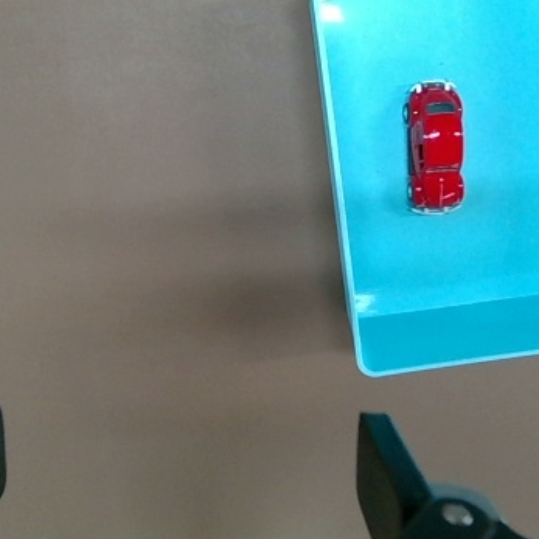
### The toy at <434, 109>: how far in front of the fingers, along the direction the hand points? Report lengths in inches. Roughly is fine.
14in.

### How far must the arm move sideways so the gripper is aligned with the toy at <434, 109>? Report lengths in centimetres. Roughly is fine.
19cm to the right.

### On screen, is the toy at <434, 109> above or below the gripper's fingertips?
Above.

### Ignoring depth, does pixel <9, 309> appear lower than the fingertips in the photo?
No.

